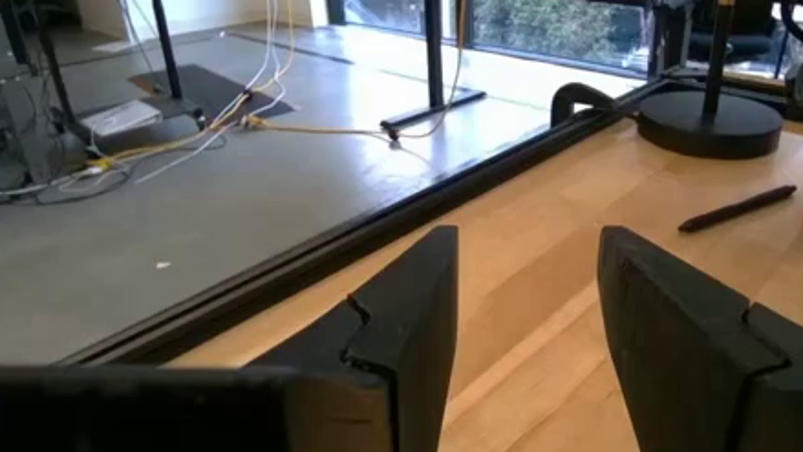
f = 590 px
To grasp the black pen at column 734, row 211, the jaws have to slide right.
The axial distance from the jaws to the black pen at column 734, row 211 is 0.35m.
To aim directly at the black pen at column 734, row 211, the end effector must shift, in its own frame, down.
